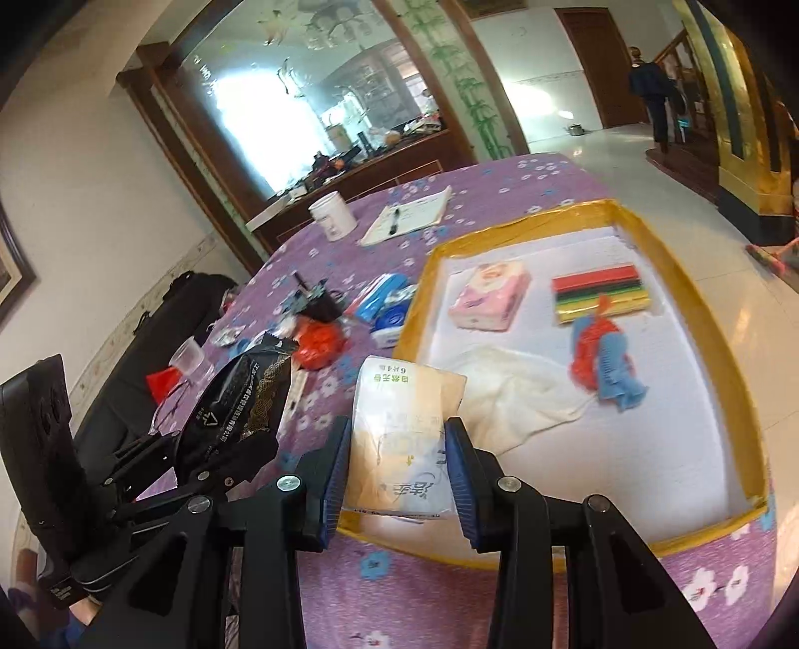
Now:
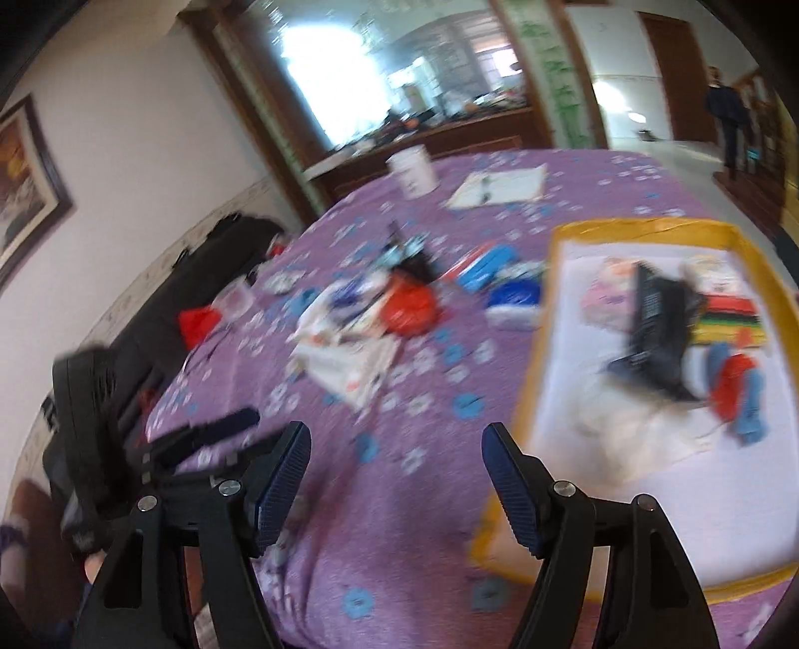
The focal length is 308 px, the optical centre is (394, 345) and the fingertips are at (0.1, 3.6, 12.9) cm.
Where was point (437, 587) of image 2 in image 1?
[332, 560]
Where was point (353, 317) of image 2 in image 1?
[273, 358]
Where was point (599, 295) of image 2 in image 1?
[464, 301]
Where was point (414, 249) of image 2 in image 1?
[318, 293]
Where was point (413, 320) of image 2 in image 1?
[317, 353]
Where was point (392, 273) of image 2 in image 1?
[299, 316]
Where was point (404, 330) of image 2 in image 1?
[311, 363]
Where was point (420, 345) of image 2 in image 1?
[326, 374]
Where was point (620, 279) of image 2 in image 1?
[486, 282]
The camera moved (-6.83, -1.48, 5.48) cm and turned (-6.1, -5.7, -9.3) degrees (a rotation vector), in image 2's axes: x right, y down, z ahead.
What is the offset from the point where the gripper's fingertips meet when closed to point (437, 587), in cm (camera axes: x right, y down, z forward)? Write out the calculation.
In image 1: (332, 560)
Lens distortion: too large to triangulate
Estimated depth ≈ 13.2 cm
Right of the camera ≈ 2.5 cm
Down from the camera ≈ 13.7 cm
Offset = (right, down, depth) − fingertips = (2.5, 13.7, 13.2) − (0.1, 3.6, 12.9) = (2.4, 10.1, 0.3) cm
Would the fingertips close on that exact spot? no
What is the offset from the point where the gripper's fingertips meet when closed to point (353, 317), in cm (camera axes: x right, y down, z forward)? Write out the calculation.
In image 1: (273, 358)
Lens distortion: too large to triangulate
Estimated depth ≈ 32.1 cm
Right of the camera = (x − centre x) × depth / focal length = (353 − 394) × 32.1 / 308 = -4.3 cm
Down from the camera = (y − centre y) × depth / focal length = (317 − 345) × 32.1 / 308 = -2.9 cm
Offset = (right, down, depth) − fingertips = (-4.3, -2.9, 32.1) − (0.1, 3.6, 12.9) = (-4.4, -6.5, 19.2) cm
Would the fingertips close on that exact spot? no
